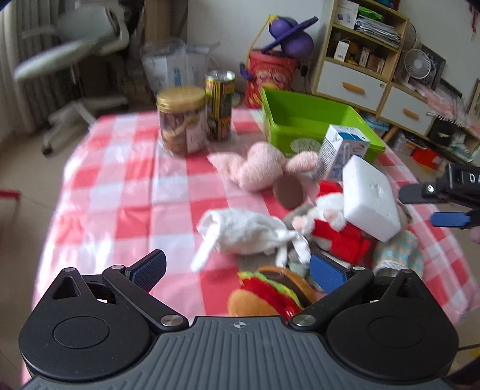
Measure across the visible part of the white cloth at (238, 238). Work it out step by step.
Actual span ≈ 10.8 cm
Edges: (203, 240), (301, 235)
Span in the image = √((301 − 203)² + (240 − 235)²) = 98 px
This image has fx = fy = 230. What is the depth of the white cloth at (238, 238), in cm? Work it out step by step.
Distance = focal length × actual span ÷ span in the image = 230 × 10.8 ÷ 98 = 25.3 cm
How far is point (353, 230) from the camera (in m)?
0.223
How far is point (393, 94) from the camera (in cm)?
87.7
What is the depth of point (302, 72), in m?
1.110
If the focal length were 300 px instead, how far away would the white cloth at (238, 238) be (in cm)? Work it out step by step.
Distance = focal length × actual span ÷ span in the image = 300 × 10.8 ÷ 98 = 33.1 cm
